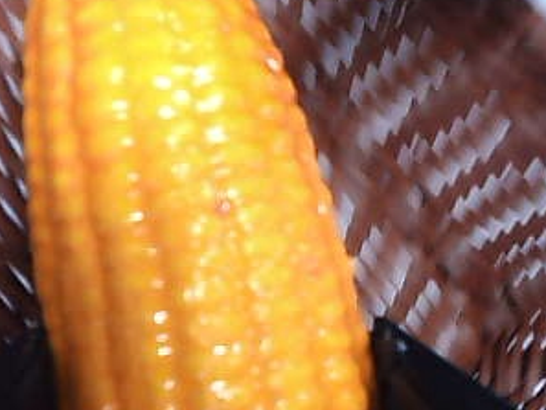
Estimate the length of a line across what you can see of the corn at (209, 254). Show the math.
Actual size ≈ 5.8 cm
Endpoints: (36, 273), (341, 240)
Size in the image = √((341 − 36)² + (273 − 240)²) = 307 px
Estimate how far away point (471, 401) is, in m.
0.124
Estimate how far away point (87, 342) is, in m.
0.146
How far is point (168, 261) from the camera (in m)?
0.141
